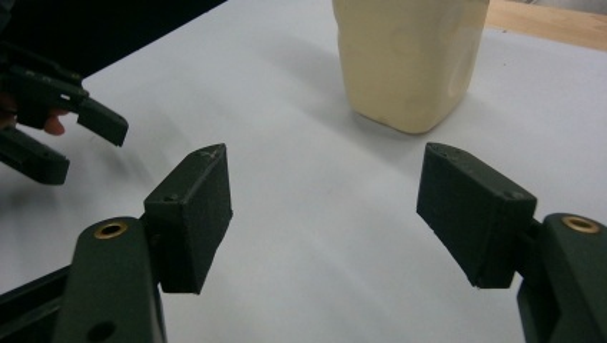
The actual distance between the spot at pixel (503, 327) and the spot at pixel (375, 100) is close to 16.3 centimetres.
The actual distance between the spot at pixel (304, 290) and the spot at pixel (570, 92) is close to 25.5 centimetres.
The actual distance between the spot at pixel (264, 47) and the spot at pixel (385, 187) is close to 25.6 centimetres.
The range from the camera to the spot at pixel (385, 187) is 22.2 centimetres.
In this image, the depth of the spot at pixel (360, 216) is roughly 21.2 centimetres.
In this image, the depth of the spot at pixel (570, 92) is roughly 24.3 centimetres.
